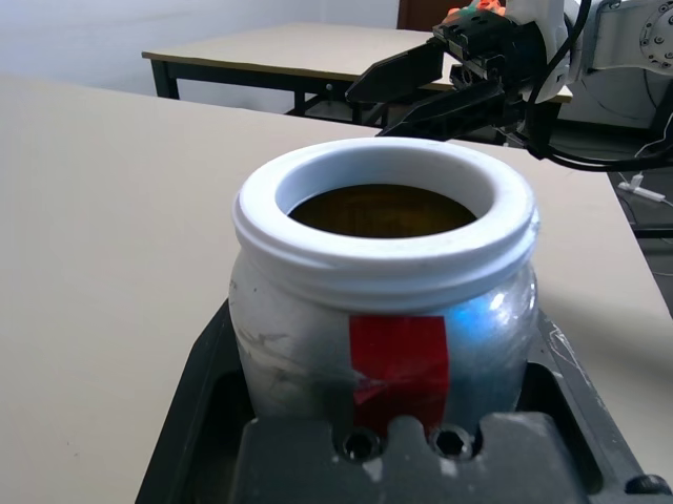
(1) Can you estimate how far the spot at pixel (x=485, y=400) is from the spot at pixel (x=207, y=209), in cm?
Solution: 37.9 cm
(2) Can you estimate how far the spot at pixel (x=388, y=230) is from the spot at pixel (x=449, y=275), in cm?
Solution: 3.9 cm
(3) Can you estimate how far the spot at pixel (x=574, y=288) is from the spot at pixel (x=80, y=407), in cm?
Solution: 37.4 cm
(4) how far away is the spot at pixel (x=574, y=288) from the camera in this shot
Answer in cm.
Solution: 35.9 cm
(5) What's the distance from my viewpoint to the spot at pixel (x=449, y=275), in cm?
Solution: 6.5 cm
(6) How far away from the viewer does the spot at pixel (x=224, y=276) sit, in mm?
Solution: 325 mm
